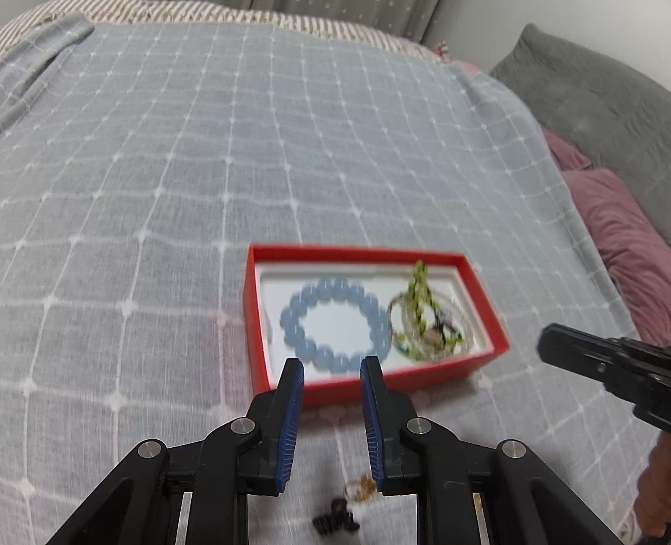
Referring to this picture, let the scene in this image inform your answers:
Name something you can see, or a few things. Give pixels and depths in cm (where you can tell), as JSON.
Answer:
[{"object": "green bead bracelet", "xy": [416, 285]}, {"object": "grey checked bedspread", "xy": [209, 146], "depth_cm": 34.7}, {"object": "red box", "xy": [255, 319], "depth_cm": 16.8}, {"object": "blue bead bracelet", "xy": [293, 315]}, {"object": "purple pillow", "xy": [621, 234]}, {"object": "grey cushion", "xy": [595, 96]}]

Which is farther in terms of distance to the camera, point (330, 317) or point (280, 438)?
point (330, 317)

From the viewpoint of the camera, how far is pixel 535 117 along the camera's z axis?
957 millimetres

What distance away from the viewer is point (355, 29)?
68.3 centimetres

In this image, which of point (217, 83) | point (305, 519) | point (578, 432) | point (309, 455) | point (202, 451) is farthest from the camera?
point (217, 83)

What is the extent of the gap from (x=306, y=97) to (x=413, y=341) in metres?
0.539

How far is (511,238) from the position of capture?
17.10 inches

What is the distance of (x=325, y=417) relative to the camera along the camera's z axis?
0.630 feet

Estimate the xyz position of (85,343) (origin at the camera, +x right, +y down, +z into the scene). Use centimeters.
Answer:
(-17.5, 4.3, 15.8)

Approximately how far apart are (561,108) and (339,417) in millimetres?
1379

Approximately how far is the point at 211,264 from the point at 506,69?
1.647 m

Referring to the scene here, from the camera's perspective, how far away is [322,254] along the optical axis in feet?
0.686

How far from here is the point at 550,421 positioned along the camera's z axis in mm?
233

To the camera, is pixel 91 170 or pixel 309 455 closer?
pixel 309 455

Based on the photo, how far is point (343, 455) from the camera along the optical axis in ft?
0.585

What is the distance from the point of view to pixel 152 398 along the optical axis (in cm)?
15.7

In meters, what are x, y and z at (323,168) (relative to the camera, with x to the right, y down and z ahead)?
(-0.016, -0.149, 0.389)

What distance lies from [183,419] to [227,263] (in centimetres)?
13.0
